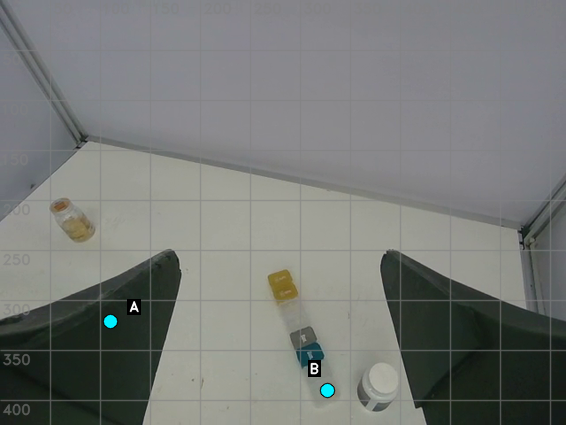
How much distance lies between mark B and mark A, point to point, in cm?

50.2 centimeters

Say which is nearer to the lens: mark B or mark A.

mark A

